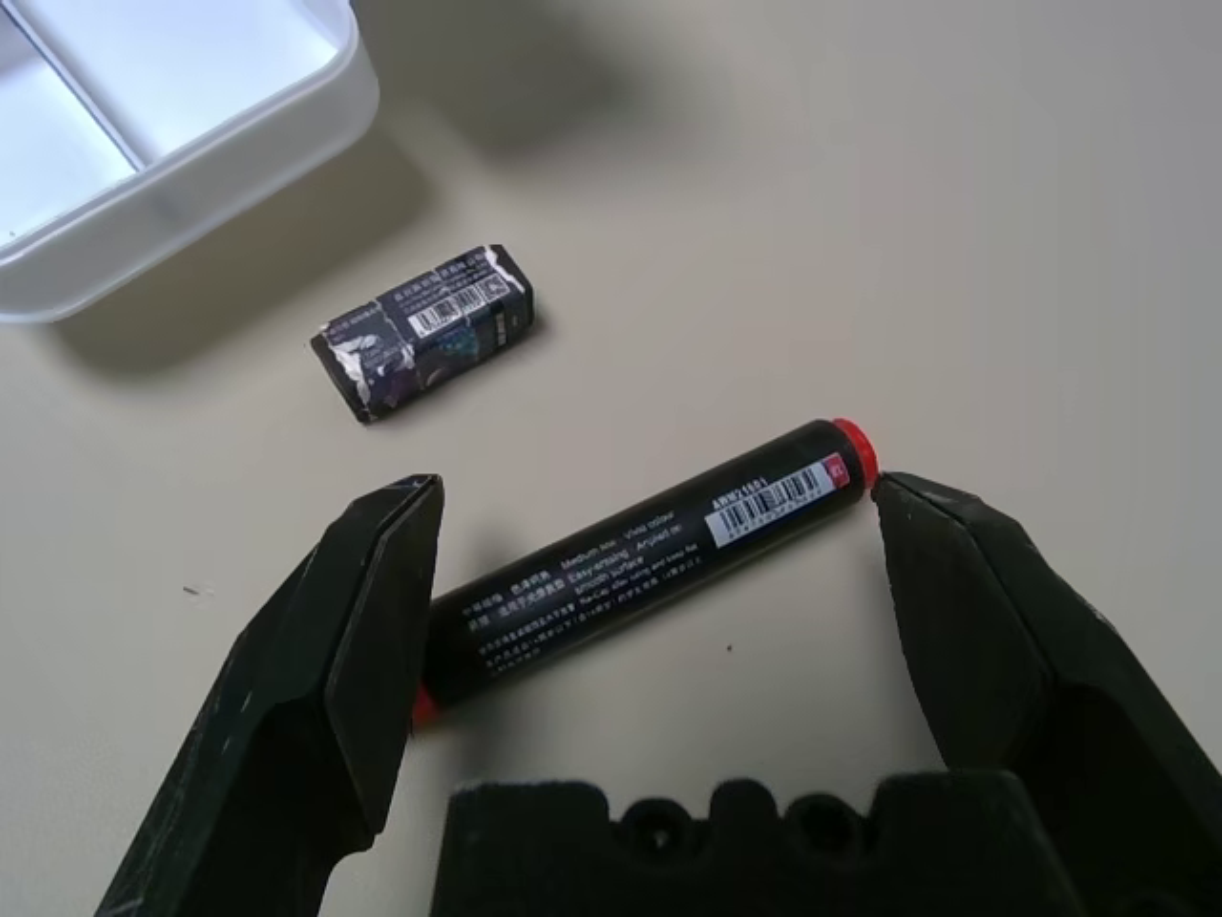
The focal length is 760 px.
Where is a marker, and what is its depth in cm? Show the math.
Position in the image: (640, 560)
Edges: (610, 519), (654, 606)
Span in pixels = sqrt((654 - 610)^2 + (606 - 519)^2) = 97 px
Actual span: about 1.7 cm
Distance = focal length * actual span / span in pixels = 760 * 1.7 / 97 = 13.3 cm
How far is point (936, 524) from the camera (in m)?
0.101
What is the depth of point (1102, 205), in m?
0.178
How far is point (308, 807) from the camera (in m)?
0.079
